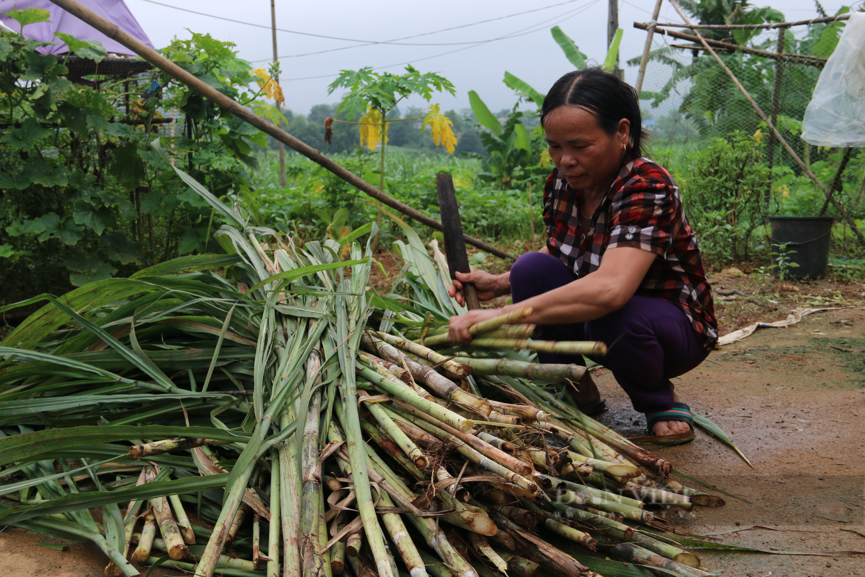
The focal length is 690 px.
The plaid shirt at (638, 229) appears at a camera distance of 1.704 m.
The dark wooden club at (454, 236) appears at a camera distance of 2.088 m.
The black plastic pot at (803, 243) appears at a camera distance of 3.675 m.
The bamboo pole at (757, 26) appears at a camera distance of 4.067 m.
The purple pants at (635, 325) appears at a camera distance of 1.800 m.
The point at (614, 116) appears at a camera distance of 1.759 m.
